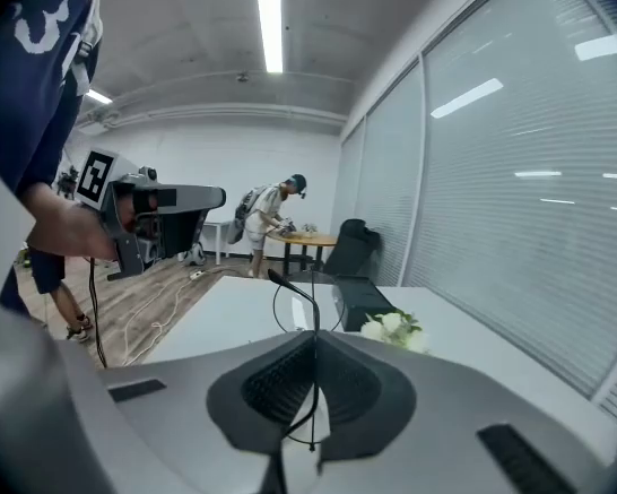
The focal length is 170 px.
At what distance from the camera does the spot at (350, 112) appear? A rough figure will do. About 2.3 meters
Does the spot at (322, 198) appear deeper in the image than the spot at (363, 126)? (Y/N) Y
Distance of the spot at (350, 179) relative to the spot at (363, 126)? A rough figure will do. About 0.7 meters
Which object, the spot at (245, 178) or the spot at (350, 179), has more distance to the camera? The spot at (245, 178)
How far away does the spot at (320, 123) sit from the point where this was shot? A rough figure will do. About 2.9 meters
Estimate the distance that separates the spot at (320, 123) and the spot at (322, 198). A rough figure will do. About 1.5 meters
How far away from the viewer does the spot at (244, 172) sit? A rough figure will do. About 3.1 meters
